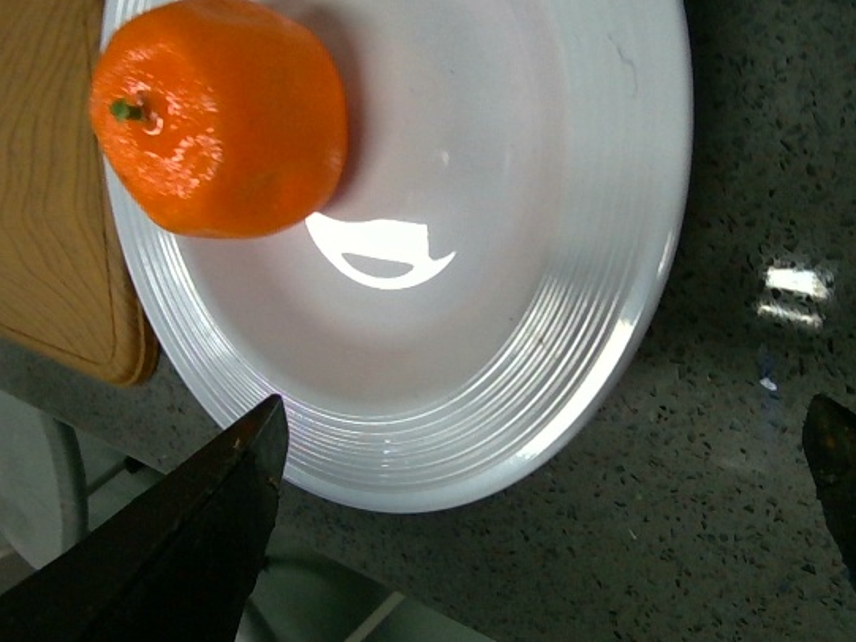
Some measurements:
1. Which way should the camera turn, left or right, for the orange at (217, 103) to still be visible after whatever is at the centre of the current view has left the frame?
Left.
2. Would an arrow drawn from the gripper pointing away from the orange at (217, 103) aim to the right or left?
Right.
